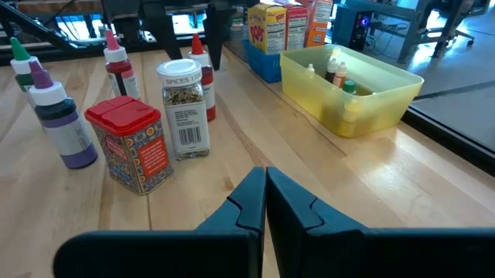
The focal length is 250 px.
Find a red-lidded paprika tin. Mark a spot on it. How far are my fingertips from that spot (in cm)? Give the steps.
Where the fingertips would meet: pixel (270, 182), depth ≈ 10.9 cm
Red-lidded paprika tin: pixel (124, 119), depth ≈ 22.2 cm
Ahead = object depth - fingertip depth = 22.2 - 10.9 = 11.3 cm
Right of the fingertips ≈ -11.8 cm
Down from the fingertips ≈ -3.6 cm
Straight-line distance = sqrt(ahead^2 + right^2 + down^2) = sqrt(11.3^2 + (-11.8)^2 + (-3.6)^2) = 16.7 cm
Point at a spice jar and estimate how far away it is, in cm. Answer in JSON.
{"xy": [179, 72], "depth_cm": 24.2}
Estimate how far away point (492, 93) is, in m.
2.228
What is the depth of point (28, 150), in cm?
31.6
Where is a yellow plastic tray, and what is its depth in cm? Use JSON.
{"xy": [353, 115], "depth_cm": 31.3}
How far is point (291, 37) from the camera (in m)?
0.452
